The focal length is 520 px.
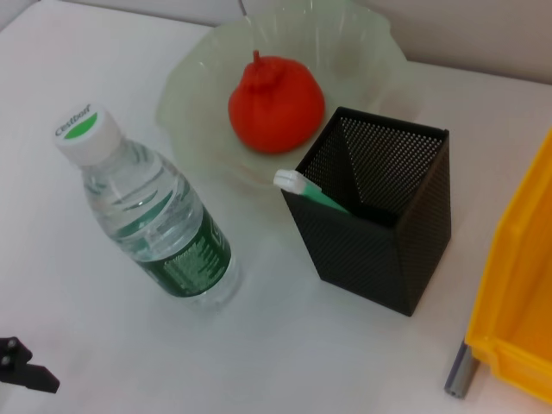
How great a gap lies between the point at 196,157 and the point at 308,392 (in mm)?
216

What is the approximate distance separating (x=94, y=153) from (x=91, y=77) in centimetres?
39.2

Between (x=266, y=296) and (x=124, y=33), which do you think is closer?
(x=266, y=296)

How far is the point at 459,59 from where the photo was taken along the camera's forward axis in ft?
1.530

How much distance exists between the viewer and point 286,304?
14.84 inches

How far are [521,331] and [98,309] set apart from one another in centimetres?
30.9

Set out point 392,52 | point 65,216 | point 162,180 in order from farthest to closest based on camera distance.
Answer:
point 65,216 → point 392,52 → point 162,180

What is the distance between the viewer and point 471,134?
0.420m

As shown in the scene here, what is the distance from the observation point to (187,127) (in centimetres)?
46.4

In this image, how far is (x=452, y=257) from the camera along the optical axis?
36.3 centimetres

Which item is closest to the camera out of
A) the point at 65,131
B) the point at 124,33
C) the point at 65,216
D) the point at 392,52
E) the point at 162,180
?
the point at 65,131

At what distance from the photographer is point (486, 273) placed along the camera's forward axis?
24.8 cm

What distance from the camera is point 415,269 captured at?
0.318m

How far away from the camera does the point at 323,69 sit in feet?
1.627

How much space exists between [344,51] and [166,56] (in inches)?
9.06

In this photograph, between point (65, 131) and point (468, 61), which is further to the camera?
point (468, 61)

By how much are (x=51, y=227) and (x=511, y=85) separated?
0.427 m

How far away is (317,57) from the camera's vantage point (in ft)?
1.632

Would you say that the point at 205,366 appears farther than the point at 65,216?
No

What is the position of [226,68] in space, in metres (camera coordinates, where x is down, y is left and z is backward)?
(-0.134, 0.053, -0.503)

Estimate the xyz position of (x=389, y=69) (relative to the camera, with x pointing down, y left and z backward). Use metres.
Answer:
(-0.114, -0.088, -0.429)

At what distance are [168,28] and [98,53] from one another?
9.3cm

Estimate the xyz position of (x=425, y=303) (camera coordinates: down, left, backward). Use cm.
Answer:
(6.3, -9.6, -35.0)
